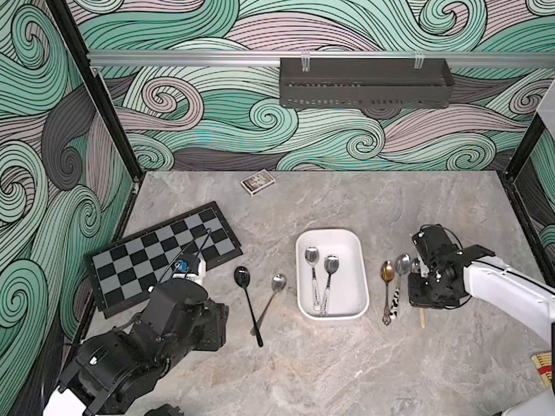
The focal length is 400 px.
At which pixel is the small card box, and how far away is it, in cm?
(256, 182), 119.1 cm
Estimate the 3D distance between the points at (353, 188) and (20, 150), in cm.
83.1
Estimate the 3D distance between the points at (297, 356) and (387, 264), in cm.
31.7
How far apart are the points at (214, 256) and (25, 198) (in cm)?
41.7
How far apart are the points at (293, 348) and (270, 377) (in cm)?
7.9
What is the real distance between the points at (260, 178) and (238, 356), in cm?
53.6
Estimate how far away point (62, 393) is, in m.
0.43
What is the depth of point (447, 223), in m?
1.11
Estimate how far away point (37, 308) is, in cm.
82.4
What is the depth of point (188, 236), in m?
1.04
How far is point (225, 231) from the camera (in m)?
1.05
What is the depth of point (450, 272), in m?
0.66
